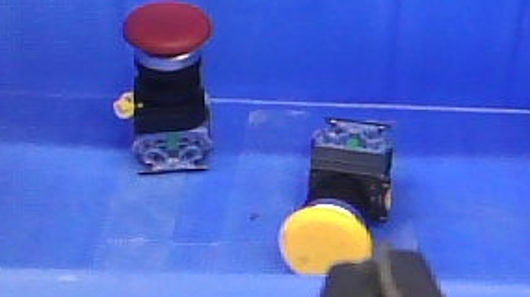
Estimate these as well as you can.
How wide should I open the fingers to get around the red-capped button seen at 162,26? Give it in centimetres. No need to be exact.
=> 4 centimeters
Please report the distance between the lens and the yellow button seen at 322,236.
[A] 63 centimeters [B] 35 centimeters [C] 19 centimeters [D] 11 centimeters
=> B
